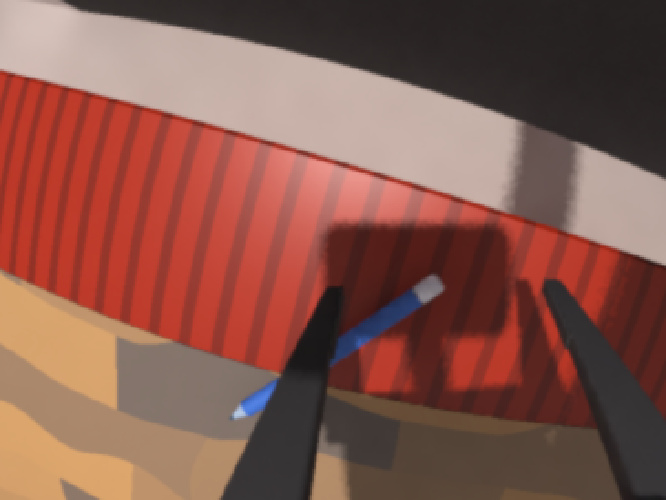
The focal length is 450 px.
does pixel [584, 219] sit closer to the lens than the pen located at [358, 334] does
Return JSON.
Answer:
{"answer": false}
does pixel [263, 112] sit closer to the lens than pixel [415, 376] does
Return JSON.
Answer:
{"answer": false}
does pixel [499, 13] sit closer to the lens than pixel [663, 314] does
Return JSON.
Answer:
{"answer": false}
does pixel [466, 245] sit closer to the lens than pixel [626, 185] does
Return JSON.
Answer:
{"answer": true}
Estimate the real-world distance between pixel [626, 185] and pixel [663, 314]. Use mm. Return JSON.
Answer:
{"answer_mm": 871}
